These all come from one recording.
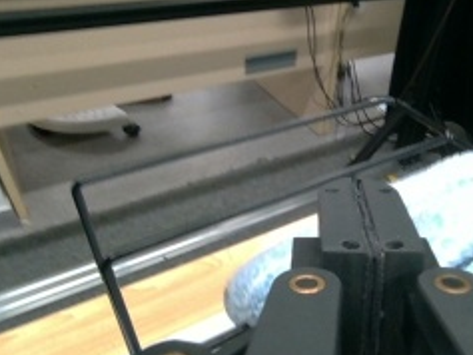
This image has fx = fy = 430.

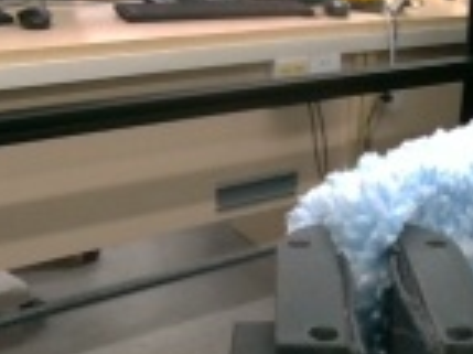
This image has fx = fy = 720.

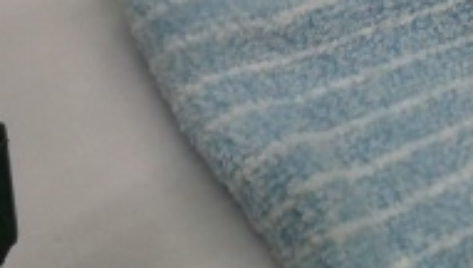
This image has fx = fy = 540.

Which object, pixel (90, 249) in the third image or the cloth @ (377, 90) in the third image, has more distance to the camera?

The cloth @ (377, 90) in the third image.

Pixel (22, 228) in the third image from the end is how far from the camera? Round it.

1.4 m.

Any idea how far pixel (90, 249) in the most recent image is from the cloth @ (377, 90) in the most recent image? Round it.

0.1 m.

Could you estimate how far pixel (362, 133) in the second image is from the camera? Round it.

1.7 m.

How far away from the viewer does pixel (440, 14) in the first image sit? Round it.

1.3 m.

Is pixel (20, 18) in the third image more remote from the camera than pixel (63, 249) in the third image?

Yes.

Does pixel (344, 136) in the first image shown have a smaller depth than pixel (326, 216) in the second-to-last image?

No.

